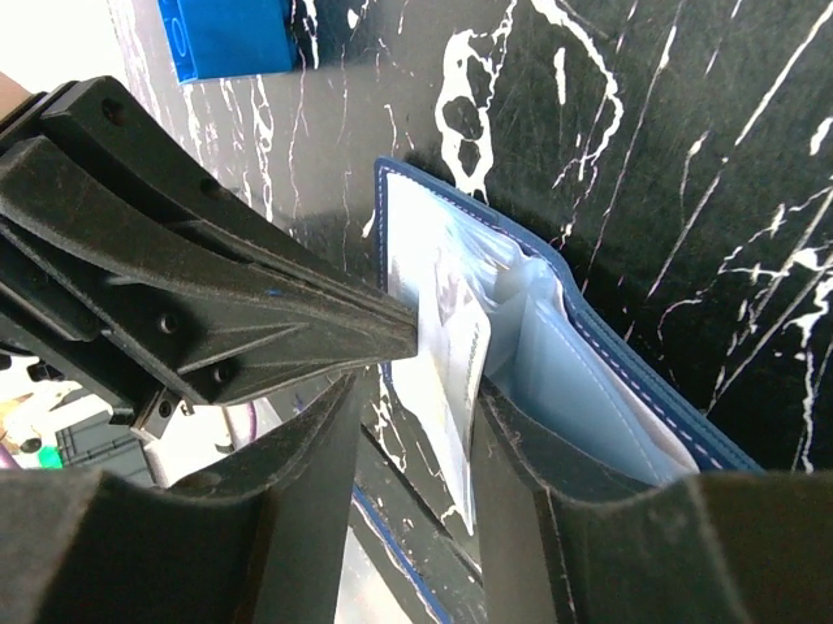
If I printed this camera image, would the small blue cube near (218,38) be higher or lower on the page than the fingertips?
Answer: Higher
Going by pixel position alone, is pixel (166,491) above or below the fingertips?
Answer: Below
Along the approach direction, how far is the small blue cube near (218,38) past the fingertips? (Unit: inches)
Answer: Approx. 4.6 in
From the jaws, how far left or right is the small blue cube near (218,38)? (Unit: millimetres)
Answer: Left by 72 mm
